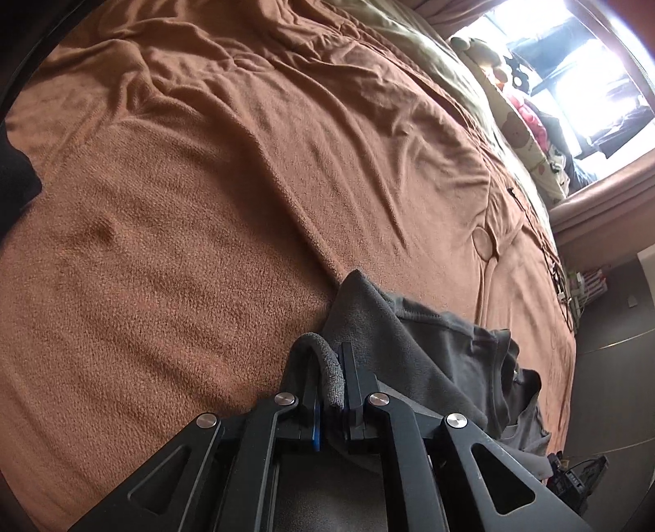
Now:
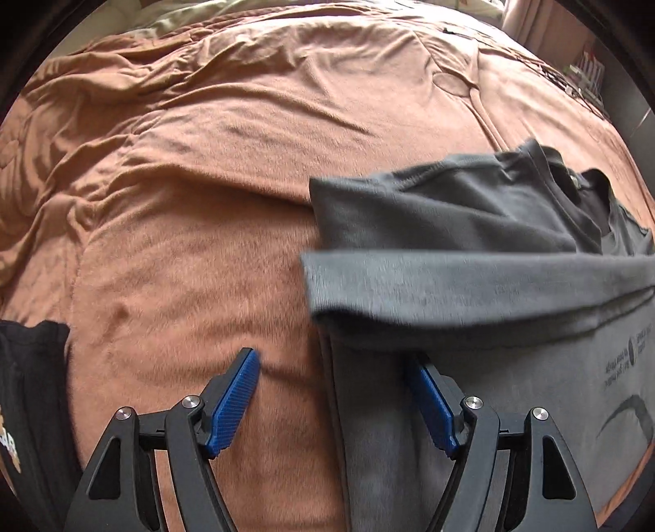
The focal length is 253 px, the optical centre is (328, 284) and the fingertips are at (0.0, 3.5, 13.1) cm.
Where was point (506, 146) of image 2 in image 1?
[485, 321]
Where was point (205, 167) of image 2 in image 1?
[274, 165]
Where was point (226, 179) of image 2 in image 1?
[286, 196]
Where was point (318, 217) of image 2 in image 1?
[338, 303]
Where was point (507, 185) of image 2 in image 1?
[467, 355]
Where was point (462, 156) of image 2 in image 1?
[455, 318]
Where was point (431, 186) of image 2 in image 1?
[419, 326]
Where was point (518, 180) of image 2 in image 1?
[476, 355]
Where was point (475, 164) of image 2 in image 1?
[459, 330]
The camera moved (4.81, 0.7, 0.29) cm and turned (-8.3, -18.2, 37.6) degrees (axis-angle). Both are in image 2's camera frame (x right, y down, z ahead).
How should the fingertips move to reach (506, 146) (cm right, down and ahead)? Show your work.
In image 1: (485, 321)
Lens distortion: too large to triangulate
Depth by eye: about 16.8 cm
Right of the camera: about 16.8 cm
Down from the camera: about -13.1 cm
Offset = (right, down, depth) - fingertips = (16.8, -13.1, 16.8) - (0.0, 3.5, 13.1) = (16.8, -16.6, 3.7) cm
Between the fingers? no
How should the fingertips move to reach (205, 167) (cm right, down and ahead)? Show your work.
In image 1: (274, 165)
Lens distortion: too large to triangulate
Depth by eye: about 14.5 cm
Right of the camera: about -8.4 cm
Down from the camera: about -8.0 cm
Offset = (right, down, depth) - fingertips = (-8.4, -8.0, 14.5) - (0.0, 3.5, 13.1) = (-8.4, -11.5, 1.4) cm
Between the fingers? no
